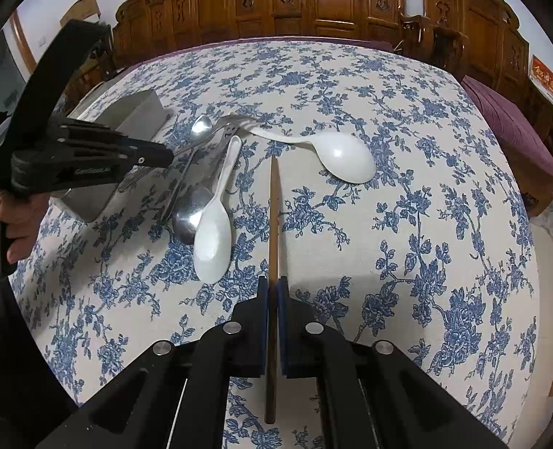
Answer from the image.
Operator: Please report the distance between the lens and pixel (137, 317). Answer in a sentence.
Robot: From the viewpoint of this photo, pixel (137, 317) is 5.8 inches away.
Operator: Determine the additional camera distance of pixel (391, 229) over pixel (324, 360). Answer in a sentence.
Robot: Seen from the camera, pixel (391, 229) lies further off than pixel (324, 360) by about 3.9 inches.
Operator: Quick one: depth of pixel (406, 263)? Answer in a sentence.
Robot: The z-distance from the camera to pixel (406, 263) is 5.8 inches.
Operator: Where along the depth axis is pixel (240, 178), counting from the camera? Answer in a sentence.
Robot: The camera depth at pixel (240, 178) is 8.1 inches.
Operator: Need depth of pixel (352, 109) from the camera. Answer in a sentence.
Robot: As far as I can tell, pixel (352, 109) is 9.9 inches from the camera.
